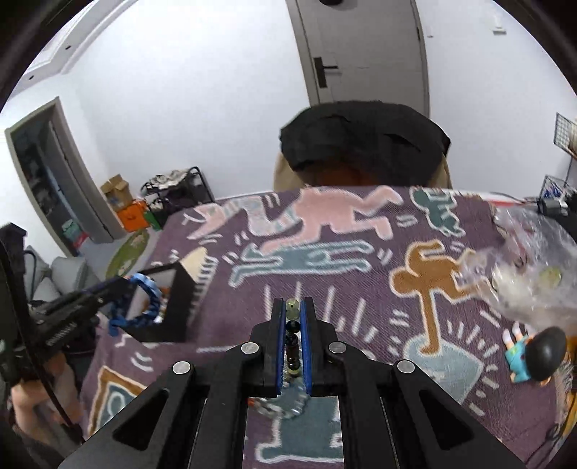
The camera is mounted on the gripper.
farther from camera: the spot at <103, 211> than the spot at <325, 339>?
yes
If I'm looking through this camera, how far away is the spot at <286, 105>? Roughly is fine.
The spot at <286, 105> sits about 1.3 m away.
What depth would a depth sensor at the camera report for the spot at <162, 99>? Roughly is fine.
1.3 m or so.
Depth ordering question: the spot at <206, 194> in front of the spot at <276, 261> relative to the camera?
no
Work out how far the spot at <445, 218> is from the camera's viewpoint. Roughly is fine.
Its depth is about 0.3 m.
